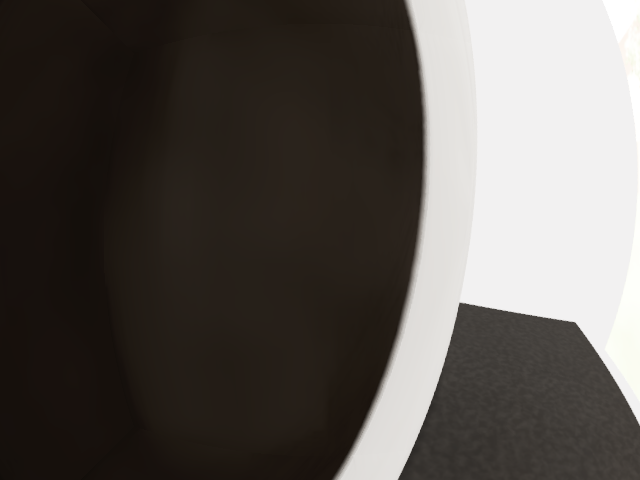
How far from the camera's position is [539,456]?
623 millimetres

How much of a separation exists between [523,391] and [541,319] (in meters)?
1.357

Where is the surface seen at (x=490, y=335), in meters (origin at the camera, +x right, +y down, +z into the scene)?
(1.332, 0.746, 1.779)

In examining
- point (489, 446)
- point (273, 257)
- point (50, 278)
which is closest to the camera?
point (50, 278)

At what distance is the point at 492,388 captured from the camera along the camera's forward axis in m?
1.157

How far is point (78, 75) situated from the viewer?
0.086 m

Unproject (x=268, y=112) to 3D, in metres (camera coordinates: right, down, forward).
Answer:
(-0.044, -0.109, 0.215)

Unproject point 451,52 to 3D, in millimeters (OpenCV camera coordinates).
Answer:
(21, -29, 33)

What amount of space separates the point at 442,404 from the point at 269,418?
1205 millimetres

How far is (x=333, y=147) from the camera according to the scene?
313 mm

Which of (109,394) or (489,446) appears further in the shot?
(489,446)

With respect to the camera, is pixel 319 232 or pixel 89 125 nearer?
pixel 89 125

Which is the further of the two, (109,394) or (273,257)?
(273,257)

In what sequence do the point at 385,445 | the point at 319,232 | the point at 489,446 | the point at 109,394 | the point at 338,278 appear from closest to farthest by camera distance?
the point at 385,445
the point at 109,394
the point at 319,232
the point at 338,278
the point at 489,446

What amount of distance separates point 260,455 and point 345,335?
0.750ft

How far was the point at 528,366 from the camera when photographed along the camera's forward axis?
4.264ft

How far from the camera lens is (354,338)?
46.4 centimetres

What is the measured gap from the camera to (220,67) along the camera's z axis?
0.538 ft

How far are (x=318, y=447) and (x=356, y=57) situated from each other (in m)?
0.660

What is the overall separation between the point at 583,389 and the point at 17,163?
214.5cm

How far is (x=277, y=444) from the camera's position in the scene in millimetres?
297

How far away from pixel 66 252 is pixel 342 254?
1.038ft

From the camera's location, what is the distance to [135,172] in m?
0.131
